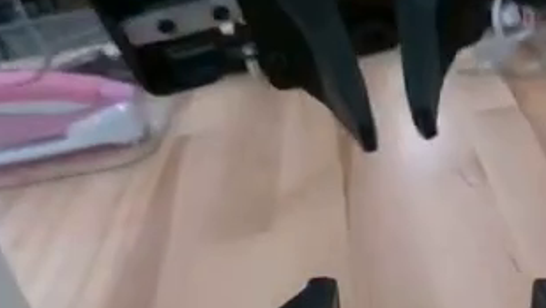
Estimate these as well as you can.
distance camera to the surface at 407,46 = 15.9 cm.
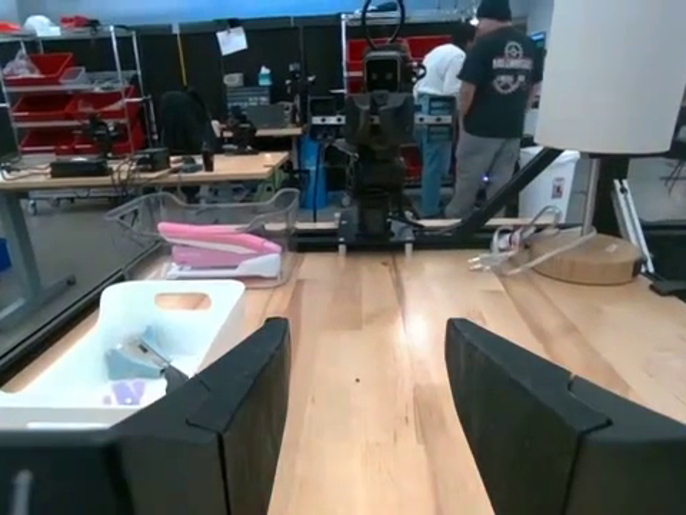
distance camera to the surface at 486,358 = 8.5 cm.
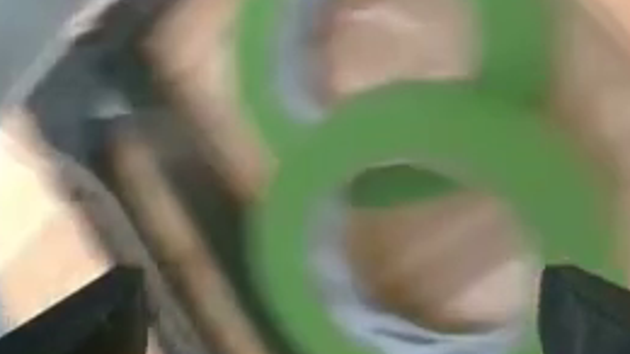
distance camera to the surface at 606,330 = 9.0 cm.
